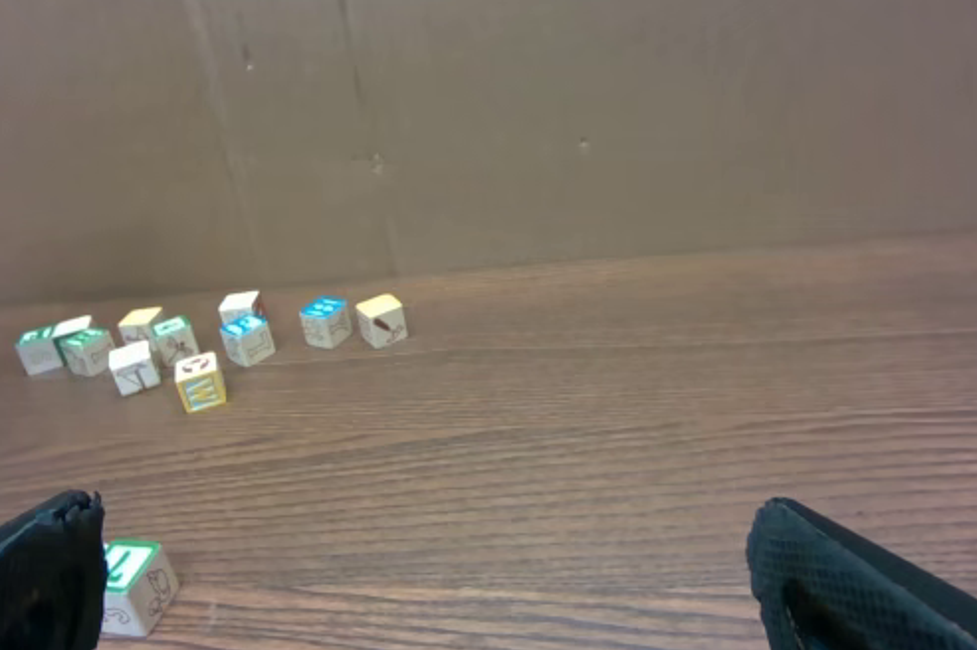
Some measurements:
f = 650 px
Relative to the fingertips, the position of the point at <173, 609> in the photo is lower.
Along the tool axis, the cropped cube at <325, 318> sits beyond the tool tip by 399 mm.
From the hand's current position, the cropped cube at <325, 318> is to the left.
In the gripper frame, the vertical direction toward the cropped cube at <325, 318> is down.
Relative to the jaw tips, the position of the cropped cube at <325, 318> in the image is higher.
